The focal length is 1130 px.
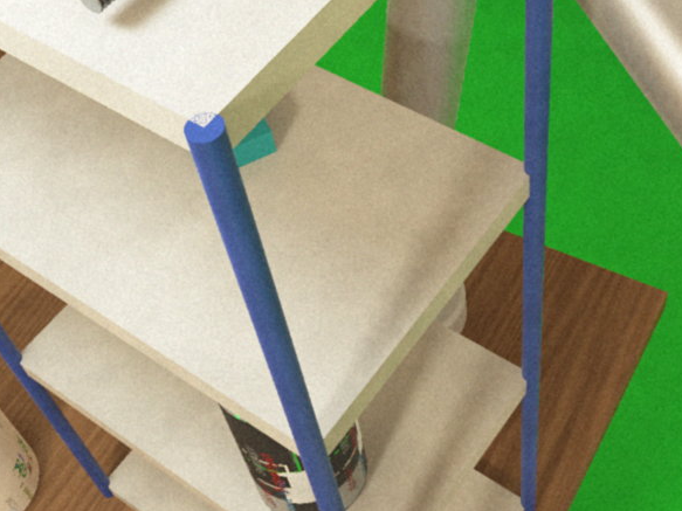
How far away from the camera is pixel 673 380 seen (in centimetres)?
171.1

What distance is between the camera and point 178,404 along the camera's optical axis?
0.688 m

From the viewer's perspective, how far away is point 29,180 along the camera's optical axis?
21.45 inches

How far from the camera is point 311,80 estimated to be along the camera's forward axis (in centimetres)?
56.0

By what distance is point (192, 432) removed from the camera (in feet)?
2.218

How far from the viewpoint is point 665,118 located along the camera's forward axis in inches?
18.76

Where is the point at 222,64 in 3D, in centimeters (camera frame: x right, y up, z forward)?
(-3.1, 5.1, 29.9)

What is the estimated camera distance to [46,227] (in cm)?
52.7

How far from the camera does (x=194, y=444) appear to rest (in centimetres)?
67.1

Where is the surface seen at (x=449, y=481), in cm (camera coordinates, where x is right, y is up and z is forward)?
(6.1, -12.6, 63.9)

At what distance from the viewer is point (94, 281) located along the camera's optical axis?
506 mm
